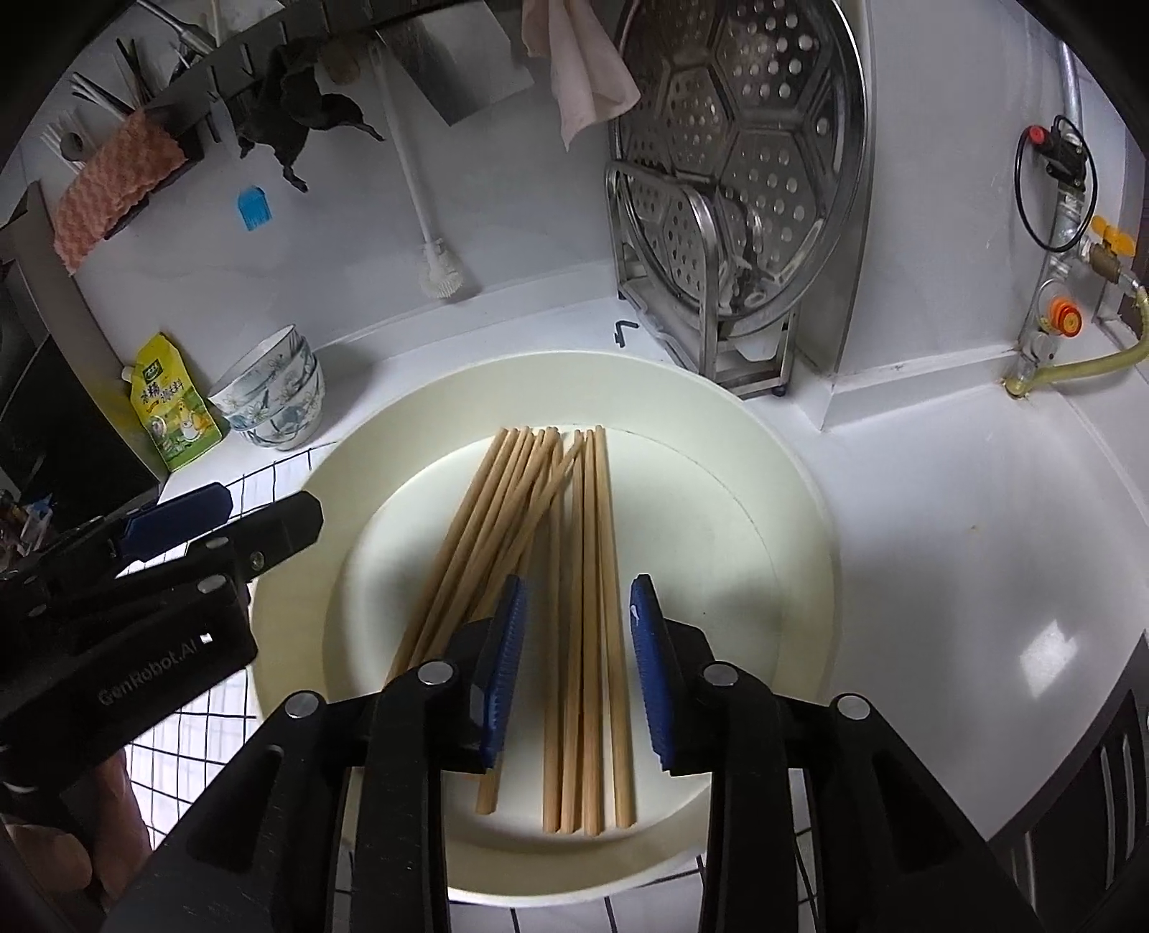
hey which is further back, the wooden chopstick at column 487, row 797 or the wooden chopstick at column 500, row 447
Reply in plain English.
The wooden chopstick at column 500, row 447, it's more distant.

